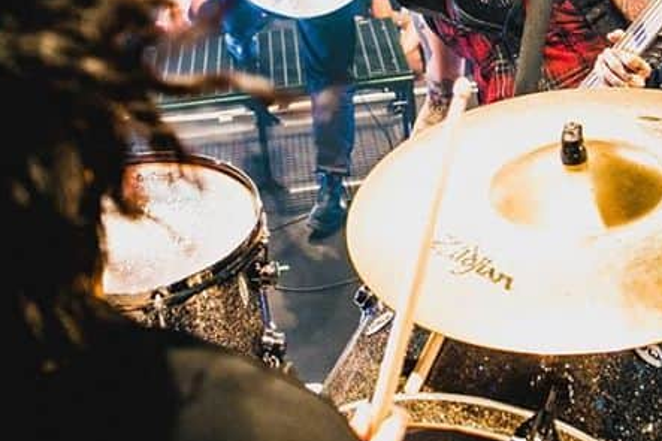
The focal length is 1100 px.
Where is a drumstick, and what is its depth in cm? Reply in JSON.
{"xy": [419, 263], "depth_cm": 95.5}
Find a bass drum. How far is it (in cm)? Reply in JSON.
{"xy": [607, 395], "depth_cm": 135.4}
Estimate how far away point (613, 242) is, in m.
1.203
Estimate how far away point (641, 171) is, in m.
1.286
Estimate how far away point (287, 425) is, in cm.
70.3
